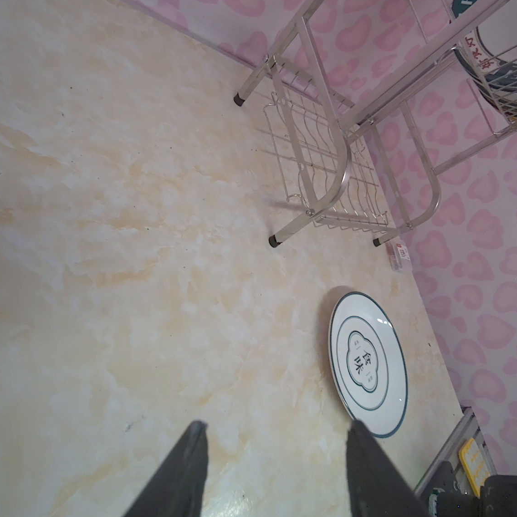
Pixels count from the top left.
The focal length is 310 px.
[request] How far off are the gripper fingertips from the white plate seen at (366, 359) in cm?
[reply] 43.5 cm.
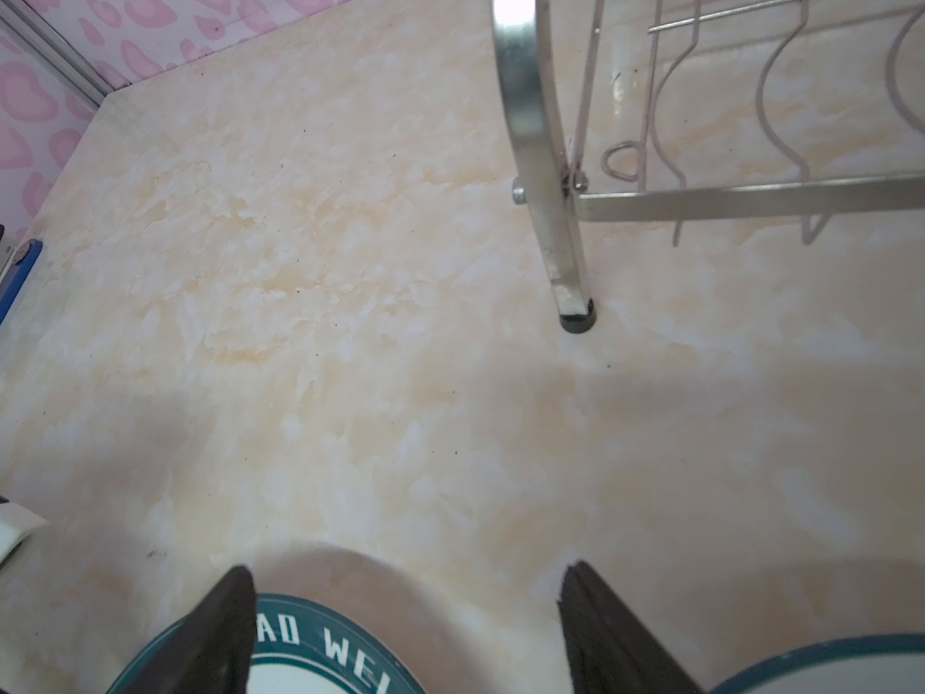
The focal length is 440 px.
[request] How far off are the gripper fingertips from the dish rack seen at (553, 183) in cm?
[reply] 11.4 cm.
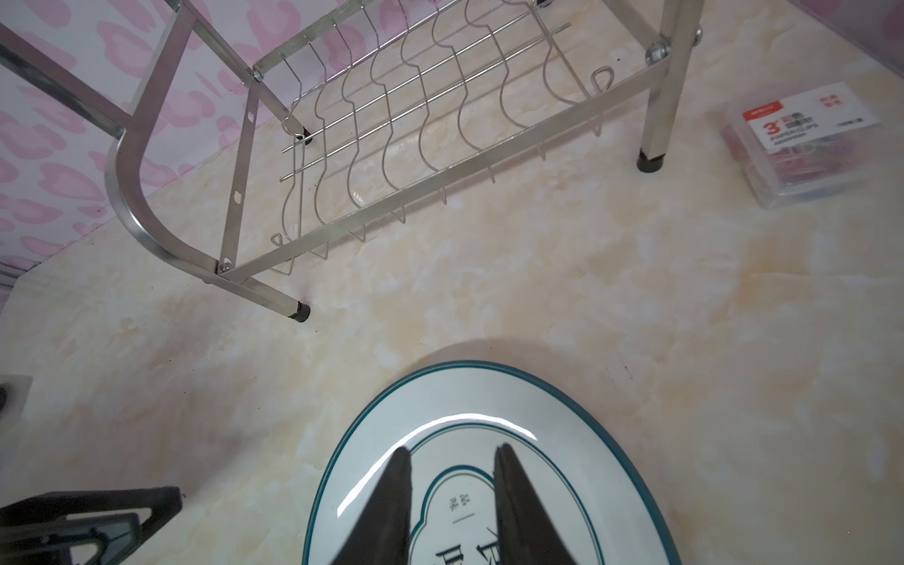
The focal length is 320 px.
[request] How far off are the gripper fingertips from the white plate seen at (459, 408) in cm?
[reply] 10.8 cm.
